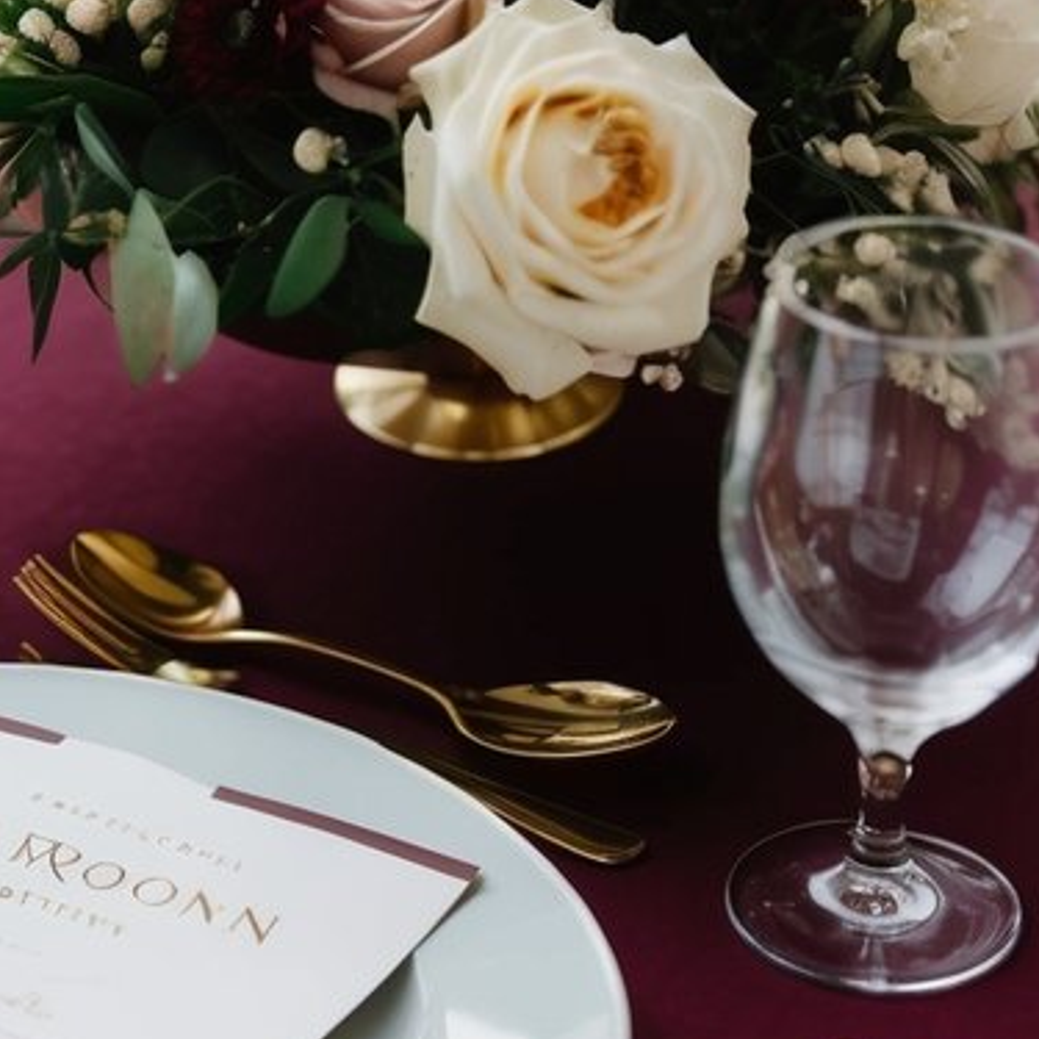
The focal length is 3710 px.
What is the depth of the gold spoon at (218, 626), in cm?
108.1
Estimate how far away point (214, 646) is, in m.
1.075
